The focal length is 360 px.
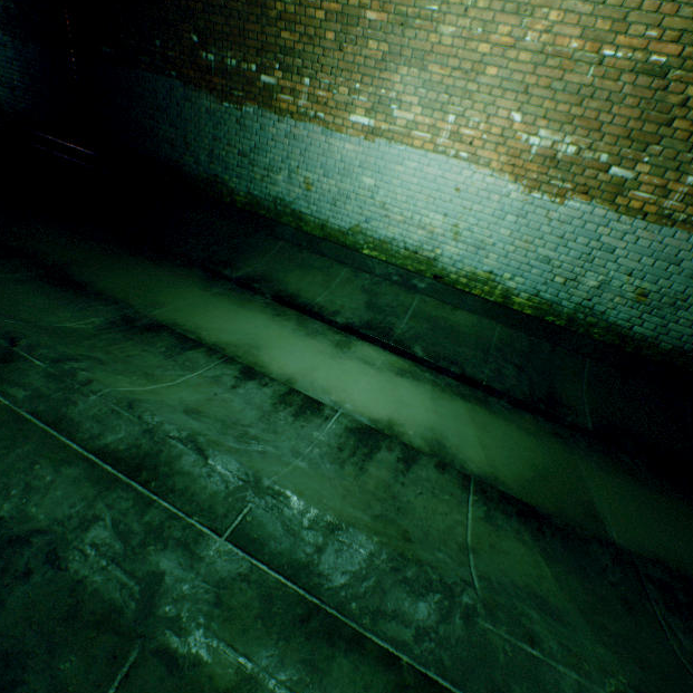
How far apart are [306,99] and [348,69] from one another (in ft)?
2.48

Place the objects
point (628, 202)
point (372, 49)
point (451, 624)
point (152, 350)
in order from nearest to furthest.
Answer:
1. point (451, 624)
2. point (152, 350)
3. point (628, 202)
4. point (372, 49)

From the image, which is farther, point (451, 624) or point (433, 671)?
point (451, 624)

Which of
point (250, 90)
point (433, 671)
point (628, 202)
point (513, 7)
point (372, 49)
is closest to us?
point (433, 671)

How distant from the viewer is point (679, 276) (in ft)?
14.6

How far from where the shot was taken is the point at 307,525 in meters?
1.90

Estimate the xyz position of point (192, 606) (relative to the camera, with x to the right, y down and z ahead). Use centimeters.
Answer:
(-64, 107, 148)

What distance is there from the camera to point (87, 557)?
153 cm

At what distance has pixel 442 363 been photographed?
4586 mm

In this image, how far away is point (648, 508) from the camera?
3.43 m

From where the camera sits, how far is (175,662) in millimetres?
1333

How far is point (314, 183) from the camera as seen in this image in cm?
575

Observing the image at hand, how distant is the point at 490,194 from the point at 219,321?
3.97 metres

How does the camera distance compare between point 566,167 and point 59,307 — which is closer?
point 59,307

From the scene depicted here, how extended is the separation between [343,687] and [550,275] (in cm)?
514

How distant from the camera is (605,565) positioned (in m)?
2.58

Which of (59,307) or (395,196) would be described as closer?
(59,307)

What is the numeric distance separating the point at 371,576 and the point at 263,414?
1536mm

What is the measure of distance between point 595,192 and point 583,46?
5.06 ft

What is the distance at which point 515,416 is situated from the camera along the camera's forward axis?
165 inches

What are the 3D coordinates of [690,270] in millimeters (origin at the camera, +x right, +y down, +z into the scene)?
(4197, -928, 4391)

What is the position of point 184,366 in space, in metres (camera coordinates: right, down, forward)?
(-1.47, 0.18, 3.22)

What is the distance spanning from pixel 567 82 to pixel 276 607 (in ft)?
18.2
